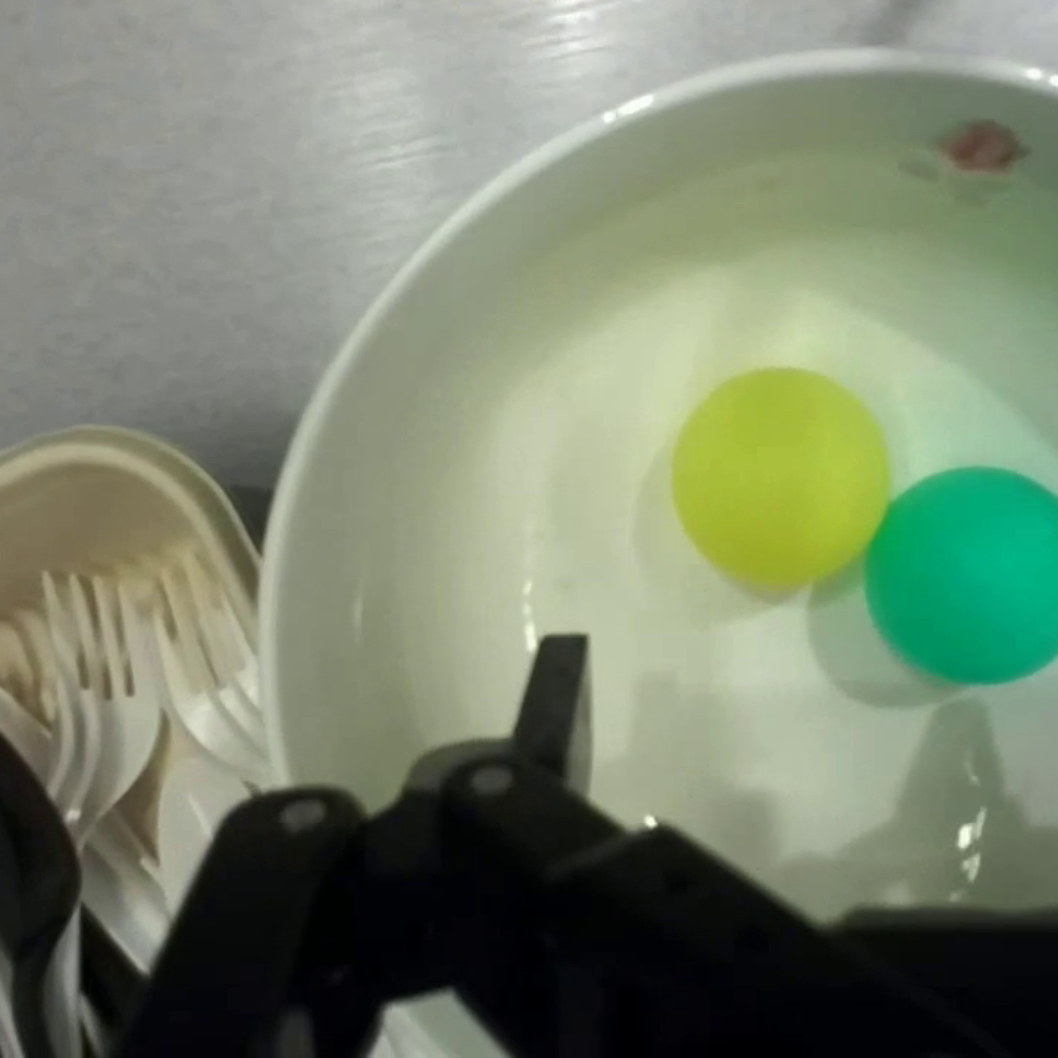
(1) Can I get the width of the yellow ball at (781, 476)?
Solution: 40 mm.
(2) Range to the yellow ball at (781, 476)?
Solution: 192 mm.
(3) How far is the green ball at (979, 576) from me, looking through this camera?
Solution: 187 mm.
